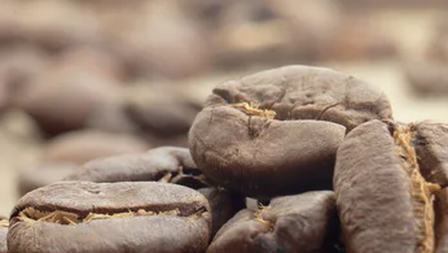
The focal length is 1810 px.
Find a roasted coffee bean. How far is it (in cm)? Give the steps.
Pixel: (280, 129)
Edges: (194, 157), (383, 95)
Apparent span = sqrt((383 - 194)^2 + (157 - 95)^2) = 199 px
Real span ≈ 1.2 cm
Distance = focal length * real span / apparent span = 1810 * 1.2 / 199 = 10.9 cm
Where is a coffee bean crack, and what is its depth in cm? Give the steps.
Pixel: (95, 216)
Edges: (17, 216), (205, 212)
Apparent span = sqrt((205 - 17)^2 + (216 - 212)^2) = 188 px
Real span ≈ 1.1 cm
Distance = focal length * real span / apparent span = 1810 * 1.1 / 188 = 10.6 cm
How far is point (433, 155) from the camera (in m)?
0.102
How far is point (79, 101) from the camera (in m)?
0.148
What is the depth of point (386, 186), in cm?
9.9
